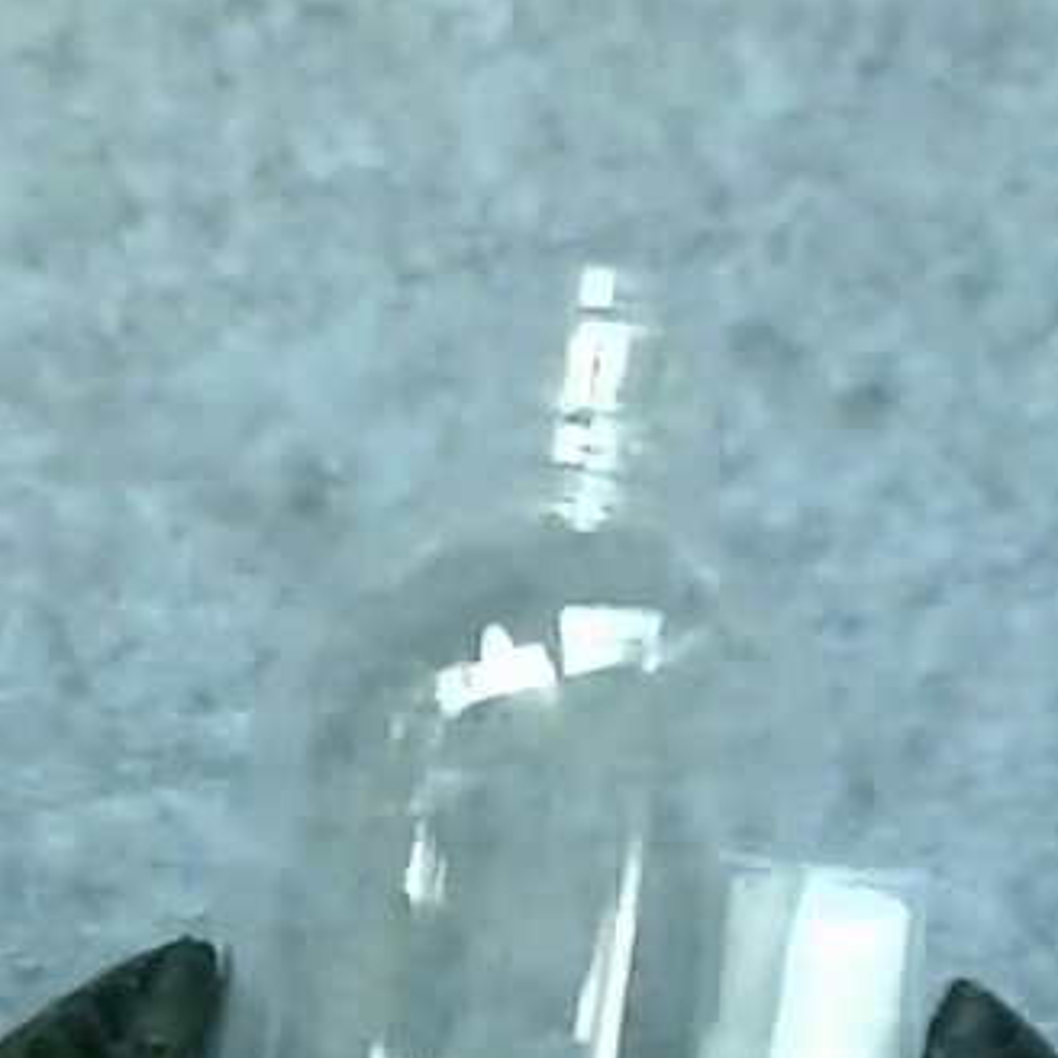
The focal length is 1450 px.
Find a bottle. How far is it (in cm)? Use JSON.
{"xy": [546, 714], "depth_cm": 13.0}
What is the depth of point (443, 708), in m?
0.13
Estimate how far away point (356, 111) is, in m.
0.13
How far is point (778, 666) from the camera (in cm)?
13.1
